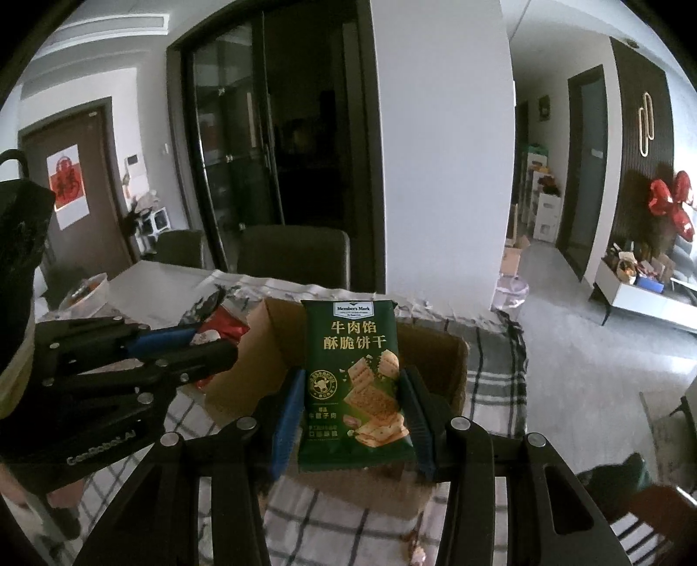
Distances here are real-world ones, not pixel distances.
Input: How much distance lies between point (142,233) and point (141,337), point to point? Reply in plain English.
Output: distance from point (142,233) to point (141,337) is roughly 2417 mm
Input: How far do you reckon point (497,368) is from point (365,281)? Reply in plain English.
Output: The actual distance between point (497,368) and point (365,281) is close to 1299 mm.
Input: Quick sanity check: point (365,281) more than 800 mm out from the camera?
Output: Yes.
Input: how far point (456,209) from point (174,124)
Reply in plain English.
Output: The actual distance between point (456,209) and point (174,124) is close to 1984 mm.
